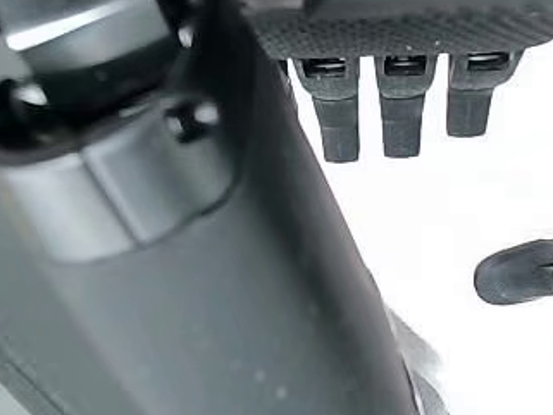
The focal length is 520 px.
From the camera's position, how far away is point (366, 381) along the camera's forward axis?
0.240 feet

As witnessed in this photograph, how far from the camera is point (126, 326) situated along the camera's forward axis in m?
0.061

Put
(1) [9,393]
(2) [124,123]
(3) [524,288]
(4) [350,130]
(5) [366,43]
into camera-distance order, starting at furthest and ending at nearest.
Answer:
(3) [524,288], (1) [9,393], (4) [350,130], (5) [366,43], (2) [124,123]

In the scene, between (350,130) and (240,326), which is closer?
(240,326)

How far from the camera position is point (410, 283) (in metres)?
0.649

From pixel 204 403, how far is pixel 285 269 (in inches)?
0.81

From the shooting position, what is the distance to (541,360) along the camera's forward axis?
0.614 m

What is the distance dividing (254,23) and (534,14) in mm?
38

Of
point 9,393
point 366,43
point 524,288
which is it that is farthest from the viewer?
point 524,288

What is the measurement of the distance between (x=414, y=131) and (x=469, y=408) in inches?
23.74

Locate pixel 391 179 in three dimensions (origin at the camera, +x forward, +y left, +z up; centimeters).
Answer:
(62.6, -14.1, 3.4)

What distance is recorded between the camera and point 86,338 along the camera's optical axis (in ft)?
1.258

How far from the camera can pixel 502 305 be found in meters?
0.597

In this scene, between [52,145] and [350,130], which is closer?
[52,145]

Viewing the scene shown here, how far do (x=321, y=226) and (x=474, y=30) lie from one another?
0.042 m

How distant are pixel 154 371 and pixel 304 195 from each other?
0.090 ft

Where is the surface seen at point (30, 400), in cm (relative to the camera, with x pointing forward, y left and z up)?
(33.4, 14.8, -11.7)

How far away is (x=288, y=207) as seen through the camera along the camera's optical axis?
6.1cm

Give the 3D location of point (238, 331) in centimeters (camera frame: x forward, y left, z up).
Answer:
(6.2, 0.4, -1.5)

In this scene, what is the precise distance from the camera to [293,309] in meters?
0.063

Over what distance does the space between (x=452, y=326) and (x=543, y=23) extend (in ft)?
2.049

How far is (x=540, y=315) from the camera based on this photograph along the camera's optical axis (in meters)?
0.602
